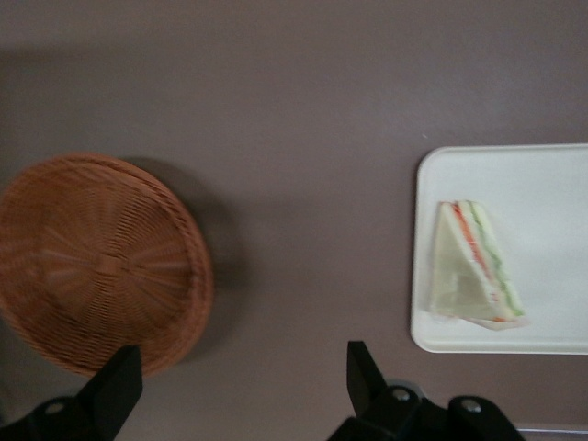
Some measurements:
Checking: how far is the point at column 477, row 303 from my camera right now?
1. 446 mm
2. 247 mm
1
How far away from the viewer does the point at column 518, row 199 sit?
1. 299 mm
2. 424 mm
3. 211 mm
2
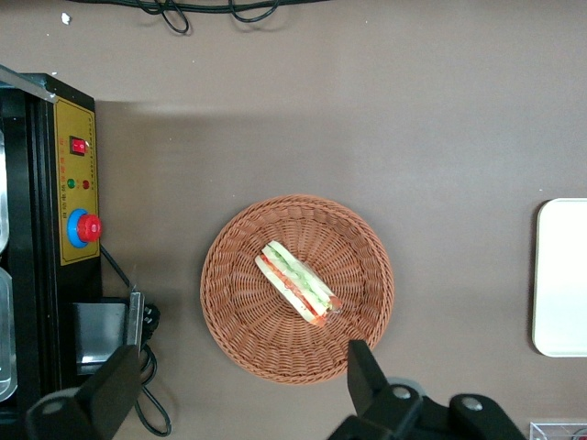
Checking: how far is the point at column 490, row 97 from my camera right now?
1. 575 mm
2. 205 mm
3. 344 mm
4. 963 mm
1
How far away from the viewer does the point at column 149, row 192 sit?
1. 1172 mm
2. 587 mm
2
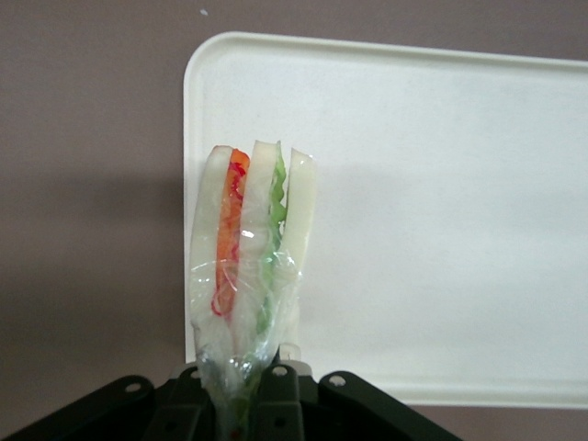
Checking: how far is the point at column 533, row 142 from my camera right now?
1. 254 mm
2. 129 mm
1
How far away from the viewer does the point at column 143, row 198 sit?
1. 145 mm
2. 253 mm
2
